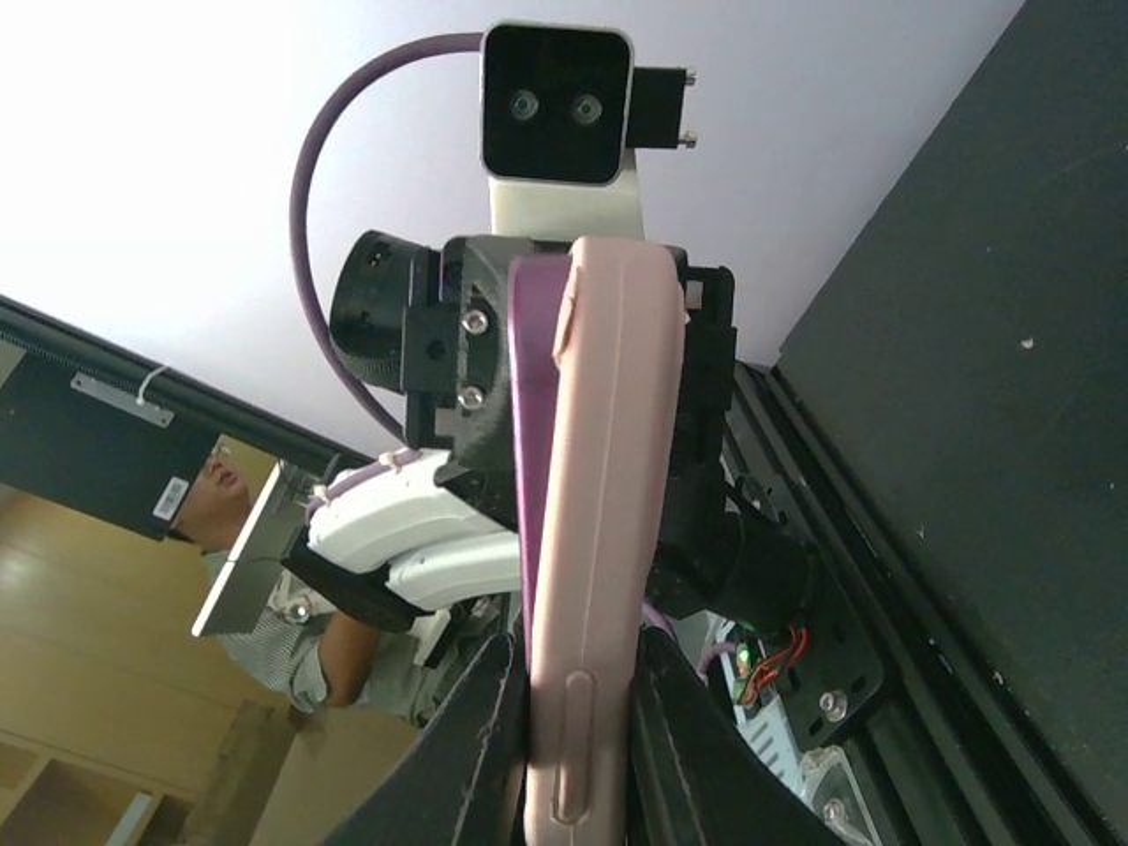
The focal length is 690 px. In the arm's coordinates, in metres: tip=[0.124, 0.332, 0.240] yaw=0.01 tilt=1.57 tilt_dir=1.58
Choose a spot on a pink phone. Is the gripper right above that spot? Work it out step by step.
Pink phone: pixel (621, 325)
Going straight down, the gripper lands: right of the image
Offset right in the image ≈ 0.045 m (measured in the arm's xy plane; from this camera angle, the point appears left of the landing spot)
Offset up in the image ≈ 0.000 m
Image right, in the arm's axes = (cos(yaw), sin(yaw)) = (cos(0.01), sin(0.01)) = (1.000, 0.010)
Image up, in the arm's axes = (-sin(yaw), cos(yaw)) = (-0.010, 1.000)
Move = offset right × image right + offset up × image up = 0.045 × (1.000, 0.010) + 0.000 × (-0.010, 1.000) = (0.045, 0.000) m
Goal = tip + move = (0.124, 0.332) + (0.045, 0.000) = (0.169, 0.332) m
Length of the move = √(0.045² + 0.000²) = 0.045 m
Lined up (within 0.02 m)? 0.045 ≥ 0.02, so no
